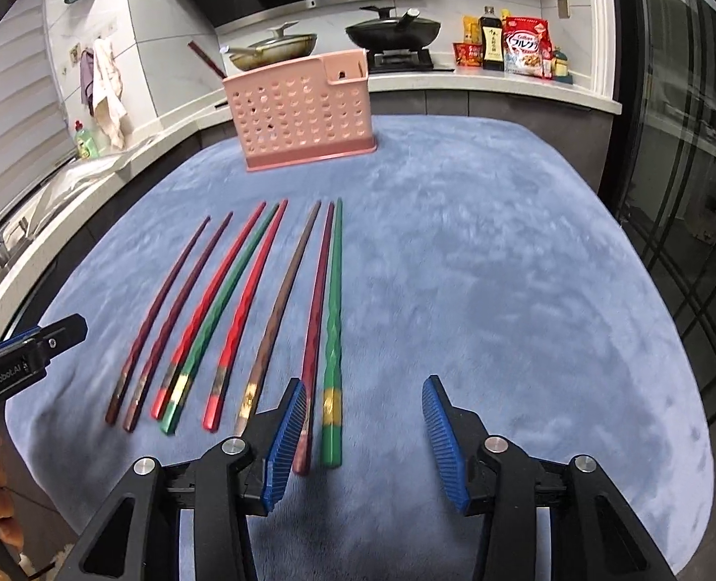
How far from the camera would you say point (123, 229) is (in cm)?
36.9

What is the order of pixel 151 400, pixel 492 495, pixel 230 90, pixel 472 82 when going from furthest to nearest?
pixel 472 82, pixel 230 90, pixel 151 400, pixel 492 495

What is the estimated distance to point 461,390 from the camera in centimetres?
14.9

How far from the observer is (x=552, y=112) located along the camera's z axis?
67.8 centimetres

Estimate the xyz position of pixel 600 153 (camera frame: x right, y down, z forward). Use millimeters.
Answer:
(791, -472, 726)

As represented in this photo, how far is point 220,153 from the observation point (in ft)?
1.72

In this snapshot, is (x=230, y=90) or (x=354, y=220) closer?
(x=354, y=220)

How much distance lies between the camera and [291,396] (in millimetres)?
106

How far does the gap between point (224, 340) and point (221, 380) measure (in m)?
0.04

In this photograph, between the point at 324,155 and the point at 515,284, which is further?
the point at 324,155

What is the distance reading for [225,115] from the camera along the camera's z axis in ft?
2.49

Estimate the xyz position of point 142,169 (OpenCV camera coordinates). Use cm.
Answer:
(-51.4, -29.7, 57.6)

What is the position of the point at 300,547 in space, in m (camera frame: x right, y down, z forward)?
(-0.026, 0.113, 0.101)

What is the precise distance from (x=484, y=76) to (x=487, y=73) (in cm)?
12.9

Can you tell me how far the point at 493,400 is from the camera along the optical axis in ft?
0.47

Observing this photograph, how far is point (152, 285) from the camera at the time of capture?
0.25 metres

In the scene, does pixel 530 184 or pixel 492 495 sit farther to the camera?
pixel 530 184

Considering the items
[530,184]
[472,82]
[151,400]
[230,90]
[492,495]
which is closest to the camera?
[492,495]

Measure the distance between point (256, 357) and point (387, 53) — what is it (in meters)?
1.10

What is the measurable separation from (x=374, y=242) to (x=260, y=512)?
0.21 meters

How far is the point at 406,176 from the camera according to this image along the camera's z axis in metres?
0.32

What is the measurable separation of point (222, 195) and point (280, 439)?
0.36m

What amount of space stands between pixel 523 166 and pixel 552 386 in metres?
0.30
